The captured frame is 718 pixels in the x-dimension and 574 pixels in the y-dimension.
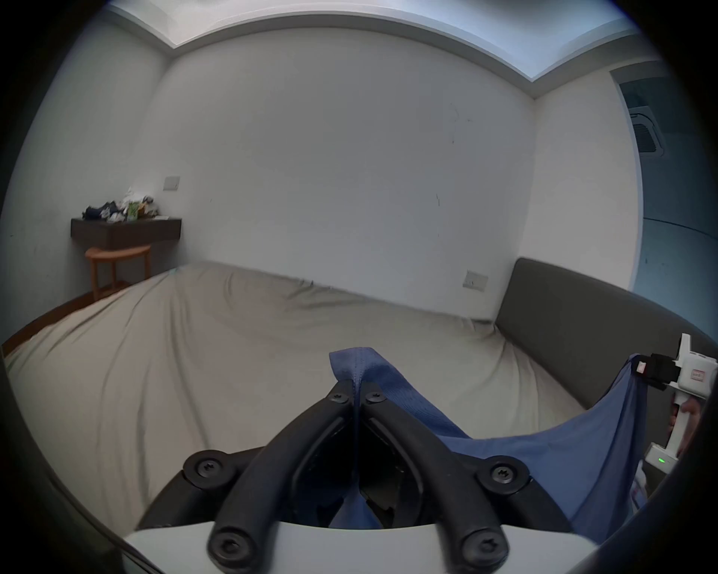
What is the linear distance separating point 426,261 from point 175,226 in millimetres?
1662

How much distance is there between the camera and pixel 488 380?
2.081 feet

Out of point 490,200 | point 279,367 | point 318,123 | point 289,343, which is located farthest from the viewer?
point 490,200

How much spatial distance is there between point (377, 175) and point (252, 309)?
910 millimetres

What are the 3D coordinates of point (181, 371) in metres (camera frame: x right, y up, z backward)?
(-0.423, -0.198, -0.363)

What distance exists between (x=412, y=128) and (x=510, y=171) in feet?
2.30

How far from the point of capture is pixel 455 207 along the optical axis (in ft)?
3.61

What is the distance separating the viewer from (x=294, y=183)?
1.05m

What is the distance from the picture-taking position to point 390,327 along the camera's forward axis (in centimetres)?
90.8

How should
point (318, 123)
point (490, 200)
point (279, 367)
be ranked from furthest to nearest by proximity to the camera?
point (490, 200)
point (318, 123)
point (279, 367)

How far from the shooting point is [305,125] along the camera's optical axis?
3.122ft

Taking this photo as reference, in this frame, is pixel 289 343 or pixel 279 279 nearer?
pixel 289 343

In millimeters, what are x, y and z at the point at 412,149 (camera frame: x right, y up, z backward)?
(299, 778, -1008)

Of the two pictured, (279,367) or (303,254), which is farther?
(303,254)

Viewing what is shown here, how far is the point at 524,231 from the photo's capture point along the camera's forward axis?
1125 mm

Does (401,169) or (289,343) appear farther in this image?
(401,169)

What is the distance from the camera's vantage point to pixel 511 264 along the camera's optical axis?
1.19m

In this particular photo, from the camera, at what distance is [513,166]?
3.325ft

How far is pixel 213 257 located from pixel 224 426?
1.19 meters

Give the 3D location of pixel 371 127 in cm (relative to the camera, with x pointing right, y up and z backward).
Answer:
(6.6, 89.5, -97.0)

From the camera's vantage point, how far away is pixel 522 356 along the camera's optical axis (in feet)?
2.84

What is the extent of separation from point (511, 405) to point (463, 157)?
127.2 cm

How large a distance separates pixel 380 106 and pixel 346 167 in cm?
44.6
